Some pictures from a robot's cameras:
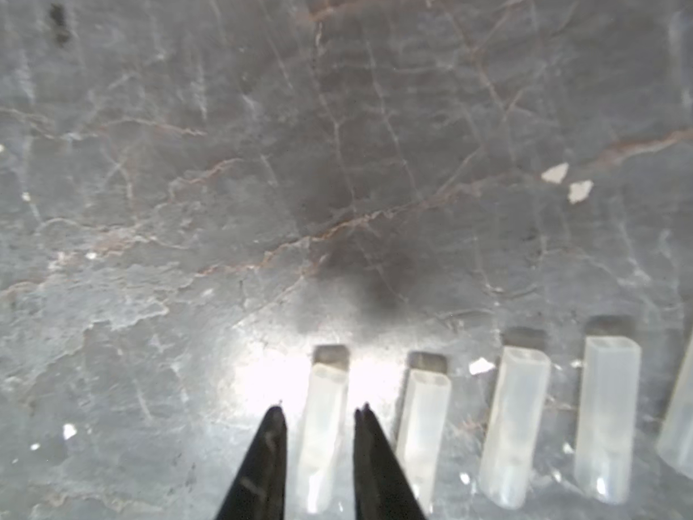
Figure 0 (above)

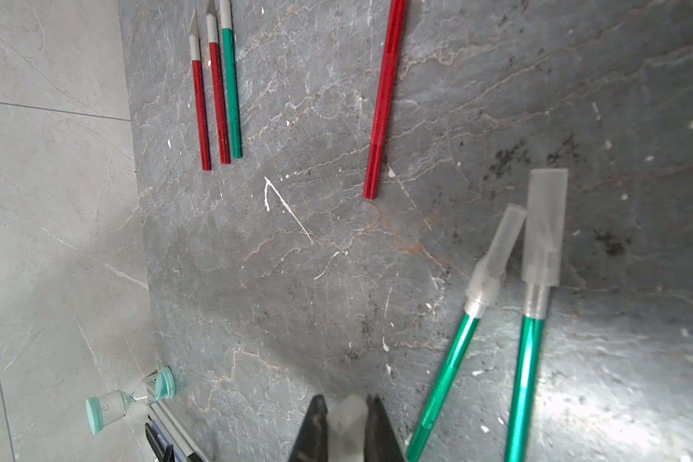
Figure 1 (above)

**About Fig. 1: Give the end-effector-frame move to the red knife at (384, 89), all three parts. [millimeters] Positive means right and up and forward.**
(17, 82, 105)

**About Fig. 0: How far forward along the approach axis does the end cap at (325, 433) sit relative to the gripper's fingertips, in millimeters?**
15

